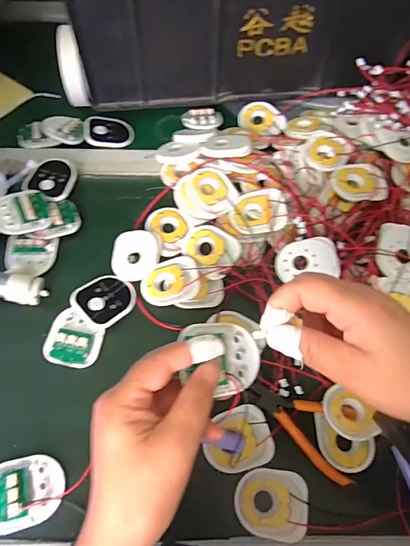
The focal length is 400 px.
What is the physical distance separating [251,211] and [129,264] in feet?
0.460

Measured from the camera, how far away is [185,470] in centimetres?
22.2

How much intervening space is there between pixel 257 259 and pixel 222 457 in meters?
0.188

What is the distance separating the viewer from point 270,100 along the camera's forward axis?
0.515 metres

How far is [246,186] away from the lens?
442 mm

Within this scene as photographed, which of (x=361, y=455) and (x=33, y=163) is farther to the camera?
(x=33, y=163)

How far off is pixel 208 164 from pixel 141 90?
5.15 inches

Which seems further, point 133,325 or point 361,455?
point 133,325

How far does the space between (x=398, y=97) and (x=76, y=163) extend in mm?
366

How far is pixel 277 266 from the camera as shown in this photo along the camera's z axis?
1.309 feet

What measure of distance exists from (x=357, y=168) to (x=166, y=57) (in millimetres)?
255

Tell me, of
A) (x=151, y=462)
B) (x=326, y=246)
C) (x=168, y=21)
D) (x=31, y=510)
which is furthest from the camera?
(x=168, y=21)

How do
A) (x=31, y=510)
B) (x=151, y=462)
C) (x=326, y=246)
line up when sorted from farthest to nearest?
(x=326, y=246)
(x=31, y=510)
(x=151, y=462)

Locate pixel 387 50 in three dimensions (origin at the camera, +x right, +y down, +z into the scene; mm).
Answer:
(225, -274, 488)

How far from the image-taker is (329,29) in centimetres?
46.5

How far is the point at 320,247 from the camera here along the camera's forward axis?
391 mm

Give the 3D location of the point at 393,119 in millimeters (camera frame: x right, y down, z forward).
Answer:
(205, -167, 432)

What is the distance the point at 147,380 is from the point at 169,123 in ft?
1.295

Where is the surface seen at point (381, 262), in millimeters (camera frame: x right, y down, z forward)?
(171, -11, 391)

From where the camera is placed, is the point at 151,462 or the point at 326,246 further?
the point at 326,246

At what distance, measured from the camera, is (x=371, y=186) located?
42.7 cm

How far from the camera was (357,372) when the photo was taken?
0.733 ft

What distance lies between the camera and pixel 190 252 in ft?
1.364
